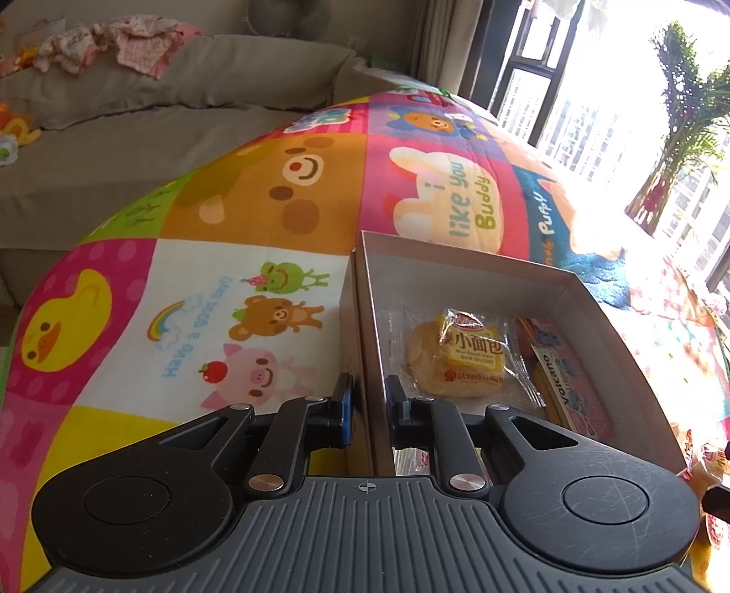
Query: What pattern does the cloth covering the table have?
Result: It has colourful patches printed with cartoon animals, such as a yellow duck and a brown bear, along with some words.
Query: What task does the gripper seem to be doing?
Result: Handling an open box of packaged snacks
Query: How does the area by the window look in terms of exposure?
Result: Very bright and overexposed
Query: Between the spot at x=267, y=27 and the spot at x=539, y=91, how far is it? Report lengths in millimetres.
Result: 2595
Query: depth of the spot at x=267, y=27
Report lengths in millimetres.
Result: 919
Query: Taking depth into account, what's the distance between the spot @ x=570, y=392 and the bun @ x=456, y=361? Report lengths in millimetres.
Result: 98
